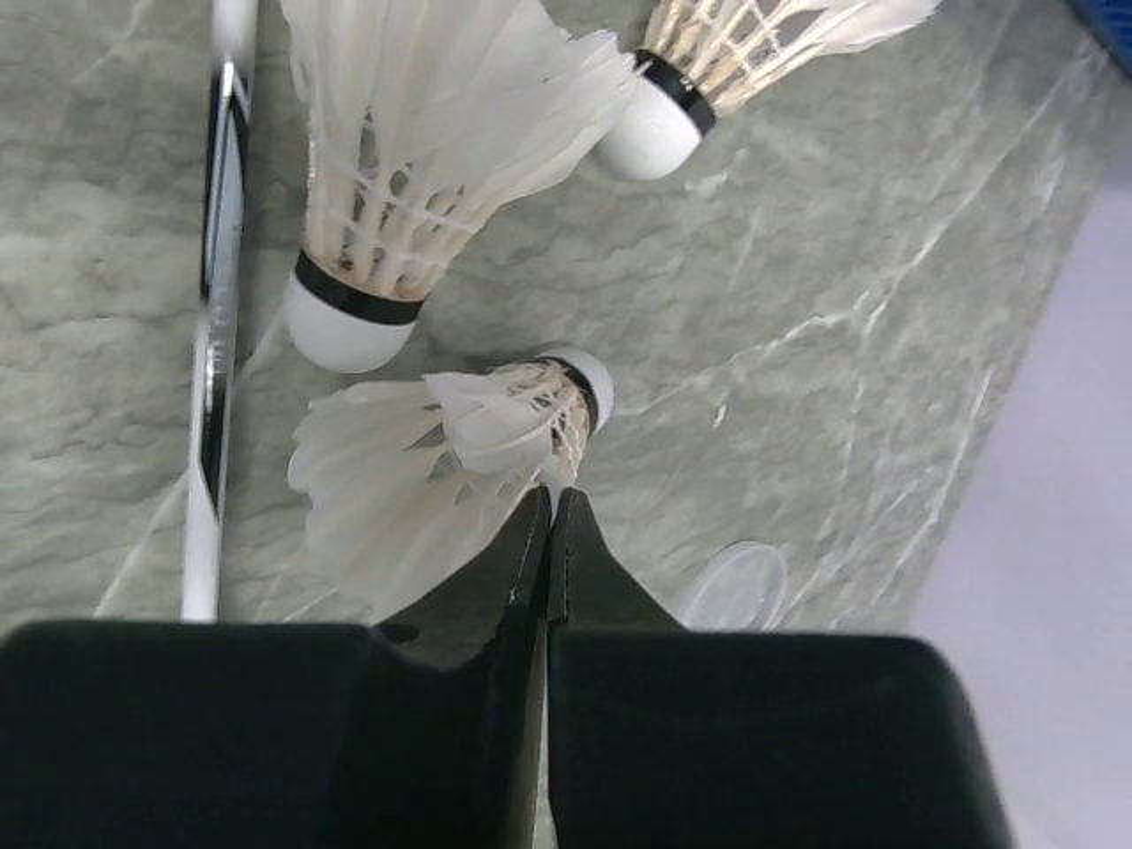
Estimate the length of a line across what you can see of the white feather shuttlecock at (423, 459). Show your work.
True span ≈ 8.2 cm
Edges: (306, 541), (579, 352)
Span in pixels = √((579 − 306)² + (541 − 352)²) = 332 px
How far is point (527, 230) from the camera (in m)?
0.18
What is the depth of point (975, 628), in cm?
46.7
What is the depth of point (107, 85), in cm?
12.0
